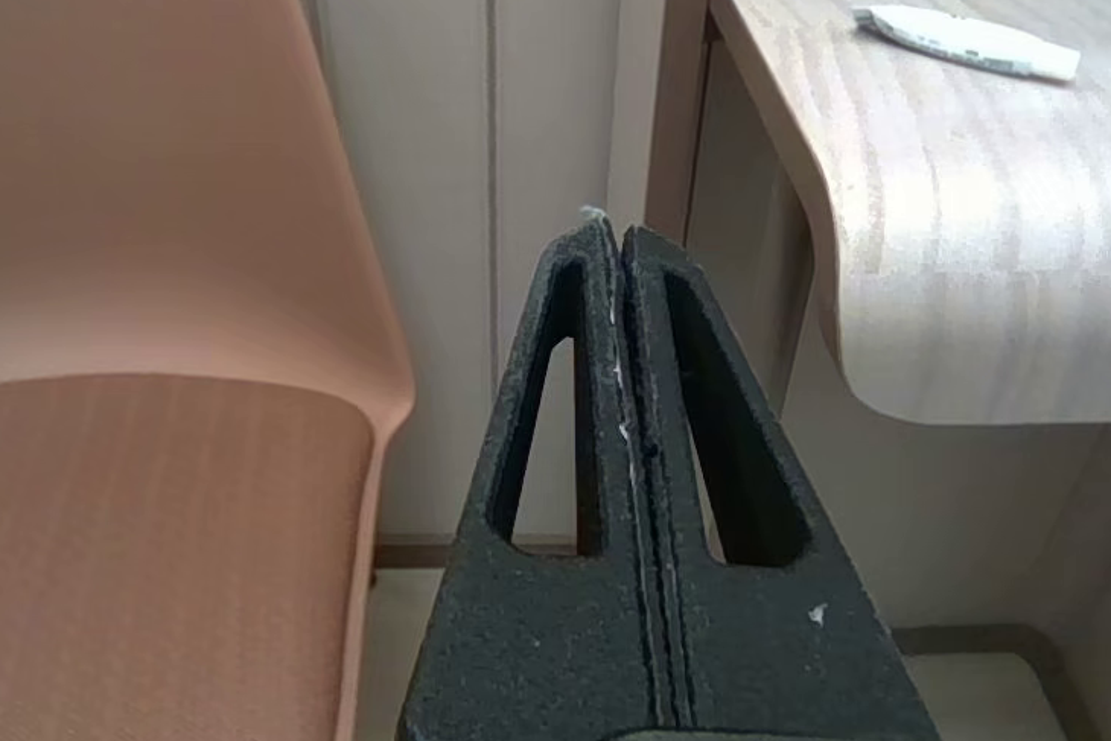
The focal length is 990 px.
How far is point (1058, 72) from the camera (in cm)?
32.3
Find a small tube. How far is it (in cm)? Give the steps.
Position in the image: (968, 43)
Edges: (854, 13), (1078, 69)
Apparent size = √((1078 − 854)² + (69 − 13)²) = 231 px
Real size ≈ 7.5 cm
Distance = focal length × real size / apparent size = 990 × 7.5 / 231 = 32.1 cm
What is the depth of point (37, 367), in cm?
65.0
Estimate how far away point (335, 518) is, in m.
0.536
